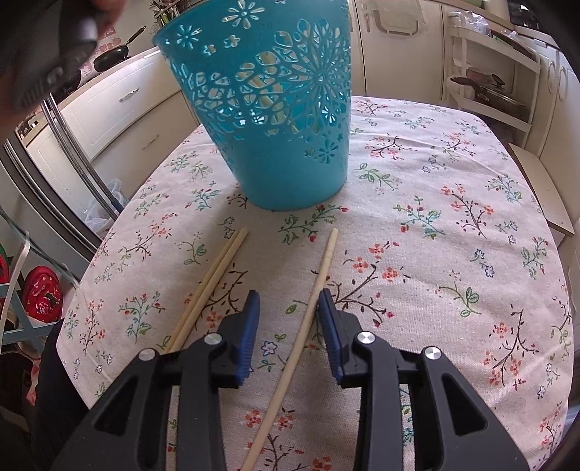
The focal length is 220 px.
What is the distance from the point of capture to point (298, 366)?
0.109 meters

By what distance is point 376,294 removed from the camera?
0.406 feet

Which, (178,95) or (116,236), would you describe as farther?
(178,95)

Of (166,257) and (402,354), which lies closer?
(402,354)

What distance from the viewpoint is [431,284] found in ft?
0.385

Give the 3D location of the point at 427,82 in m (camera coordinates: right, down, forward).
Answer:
(0.607, -0.710, 0.639)

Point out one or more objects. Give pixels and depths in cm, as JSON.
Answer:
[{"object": "single chopstick", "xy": [308, 312], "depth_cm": 12.7}, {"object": "holder", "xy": [276, 126], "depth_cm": 11.5}]

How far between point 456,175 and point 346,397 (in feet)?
0.687

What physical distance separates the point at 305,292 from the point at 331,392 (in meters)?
0.063

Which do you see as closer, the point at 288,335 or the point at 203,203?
the point at 288,335

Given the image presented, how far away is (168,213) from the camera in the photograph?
21.1 centimetres

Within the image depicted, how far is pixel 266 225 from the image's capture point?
6.90 inches

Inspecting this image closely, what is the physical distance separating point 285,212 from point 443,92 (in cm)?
105.1

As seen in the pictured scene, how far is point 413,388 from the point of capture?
61 mm

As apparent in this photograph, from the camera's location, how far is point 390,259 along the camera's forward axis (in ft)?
0.441

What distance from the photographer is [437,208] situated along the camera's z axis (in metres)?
0.149

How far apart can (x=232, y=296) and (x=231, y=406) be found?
73mm

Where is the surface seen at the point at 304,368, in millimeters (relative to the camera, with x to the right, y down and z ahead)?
(8, 68, 107)
